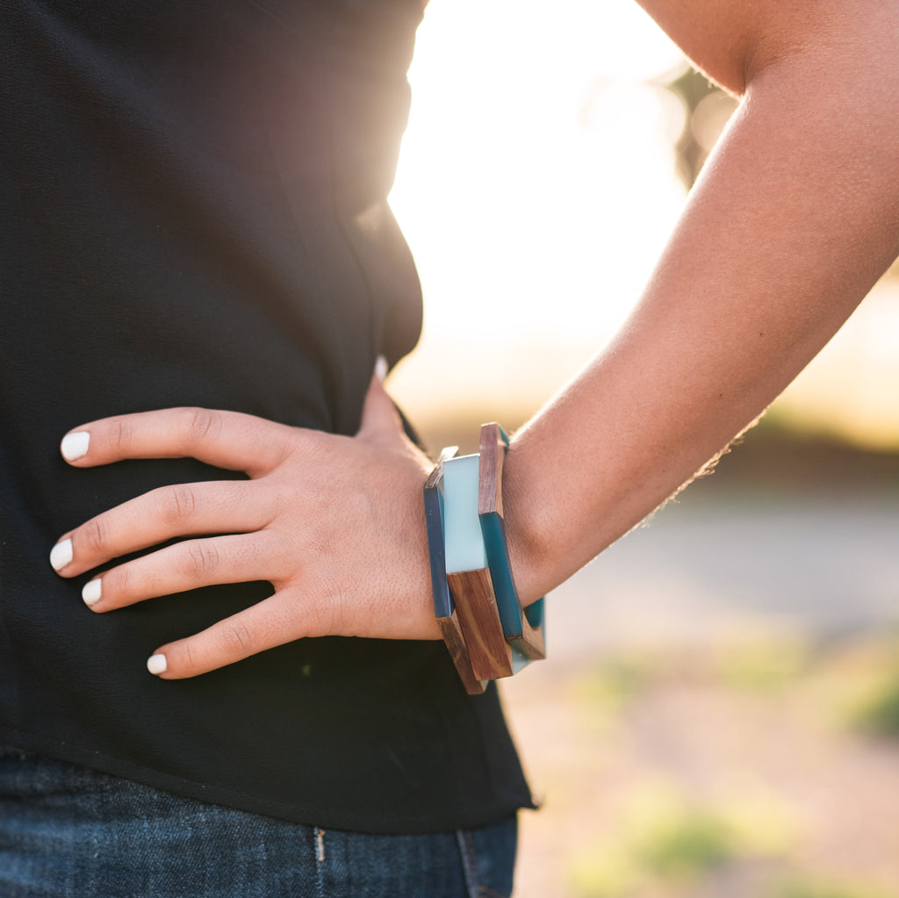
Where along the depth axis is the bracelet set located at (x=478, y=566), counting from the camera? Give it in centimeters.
47.5 centimeters
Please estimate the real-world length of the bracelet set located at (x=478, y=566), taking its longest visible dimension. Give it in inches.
3.3 inches
